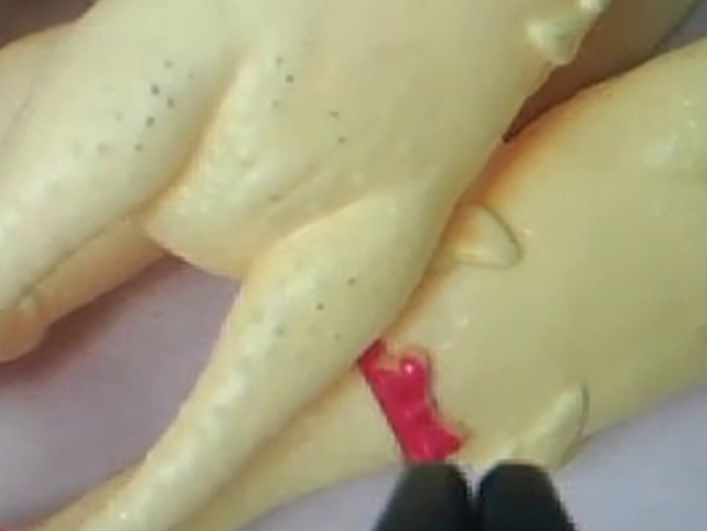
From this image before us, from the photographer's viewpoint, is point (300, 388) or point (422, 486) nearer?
point (422, 486)

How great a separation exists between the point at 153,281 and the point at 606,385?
5.02 inches

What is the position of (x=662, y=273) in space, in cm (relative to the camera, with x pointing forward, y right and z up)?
(29.8, 7.1, -0.2)

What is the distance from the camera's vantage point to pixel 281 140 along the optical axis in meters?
0.254

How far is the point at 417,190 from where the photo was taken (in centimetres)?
26.8

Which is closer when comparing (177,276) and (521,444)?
(521,444)

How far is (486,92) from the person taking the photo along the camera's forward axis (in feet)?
0.885

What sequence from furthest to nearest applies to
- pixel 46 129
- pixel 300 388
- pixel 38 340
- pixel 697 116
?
1. pixel 38 340
2. pixel 697 116
3. pixel 300 388
4. pixel 46 129

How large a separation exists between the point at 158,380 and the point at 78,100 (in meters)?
0.120

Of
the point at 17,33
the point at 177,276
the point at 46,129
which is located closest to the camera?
the point at 46,129

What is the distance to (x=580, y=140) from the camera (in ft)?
0.989

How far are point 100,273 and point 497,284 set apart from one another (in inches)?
3.84

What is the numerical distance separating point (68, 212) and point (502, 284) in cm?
9.8

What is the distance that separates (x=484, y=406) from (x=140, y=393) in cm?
9.7

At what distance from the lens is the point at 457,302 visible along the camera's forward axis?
0.293 m

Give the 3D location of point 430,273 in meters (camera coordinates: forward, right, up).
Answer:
(0.293, 0.017, -0.002)

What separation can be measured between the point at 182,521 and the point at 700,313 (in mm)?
126

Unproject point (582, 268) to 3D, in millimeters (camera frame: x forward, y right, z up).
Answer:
(296, 52, -1)

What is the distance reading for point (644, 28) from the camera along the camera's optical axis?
1.208ft

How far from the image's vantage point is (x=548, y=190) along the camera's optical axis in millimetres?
298

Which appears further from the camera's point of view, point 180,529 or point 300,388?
point 180,529

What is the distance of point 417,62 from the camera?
26.0 centimetres

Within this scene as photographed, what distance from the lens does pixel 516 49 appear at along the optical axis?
269 millimetres
